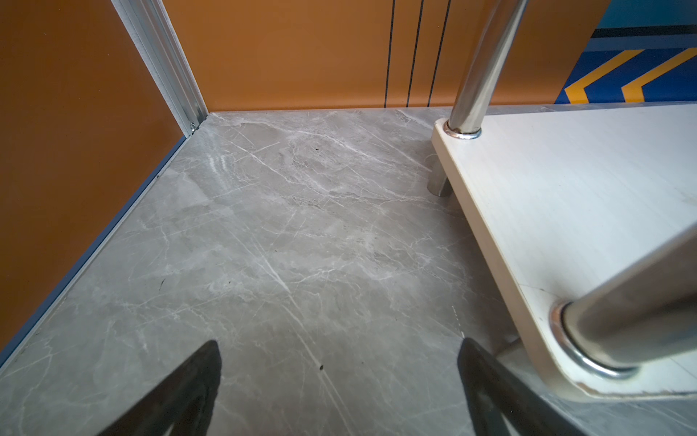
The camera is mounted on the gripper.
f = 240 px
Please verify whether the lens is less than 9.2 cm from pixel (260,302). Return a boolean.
false

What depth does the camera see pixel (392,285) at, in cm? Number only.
19.3

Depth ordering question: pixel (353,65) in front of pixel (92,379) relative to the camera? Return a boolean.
false

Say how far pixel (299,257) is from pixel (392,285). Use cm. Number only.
8.1

